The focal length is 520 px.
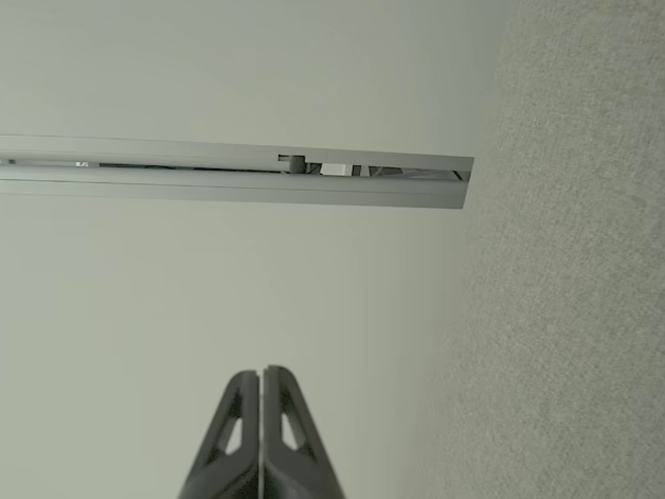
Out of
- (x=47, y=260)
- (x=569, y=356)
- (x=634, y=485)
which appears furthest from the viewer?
(x=47, y=260)

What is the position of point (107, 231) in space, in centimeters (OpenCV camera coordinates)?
(-26.3, -2.3, 59.1)

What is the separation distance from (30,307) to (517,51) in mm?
573

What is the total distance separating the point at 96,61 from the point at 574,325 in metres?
0.513

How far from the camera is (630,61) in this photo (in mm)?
239

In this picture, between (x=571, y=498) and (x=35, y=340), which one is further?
(x=35, y=340)

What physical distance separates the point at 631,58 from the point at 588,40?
0.040m

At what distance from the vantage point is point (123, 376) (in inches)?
25.38

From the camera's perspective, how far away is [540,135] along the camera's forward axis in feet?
0.999

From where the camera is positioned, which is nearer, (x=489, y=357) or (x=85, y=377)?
(x=489, y=357)

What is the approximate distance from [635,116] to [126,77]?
482mm

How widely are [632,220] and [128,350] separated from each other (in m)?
0.578

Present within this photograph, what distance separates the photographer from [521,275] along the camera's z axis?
30.3cm

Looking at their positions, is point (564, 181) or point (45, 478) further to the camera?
point (45, 478)

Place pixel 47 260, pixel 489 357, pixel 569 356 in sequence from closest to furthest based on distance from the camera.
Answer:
1. pixel 569 356
2. pixel 489 357
3. pixel 47 260

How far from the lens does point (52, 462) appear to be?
2.195 ft

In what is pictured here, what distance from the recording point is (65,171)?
57.1 cm

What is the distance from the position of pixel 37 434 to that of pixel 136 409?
5.93 inches

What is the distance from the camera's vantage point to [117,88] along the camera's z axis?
1.819 feet

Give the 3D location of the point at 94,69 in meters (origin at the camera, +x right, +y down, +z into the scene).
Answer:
(-0.246, -0.187, 0.545)

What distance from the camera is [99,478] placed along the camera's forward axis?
0.687 metres

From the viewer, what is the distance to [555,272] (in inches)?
10.53

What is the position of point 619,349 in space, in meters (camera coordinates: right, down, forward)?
(0.111, 0.039, 0.214)
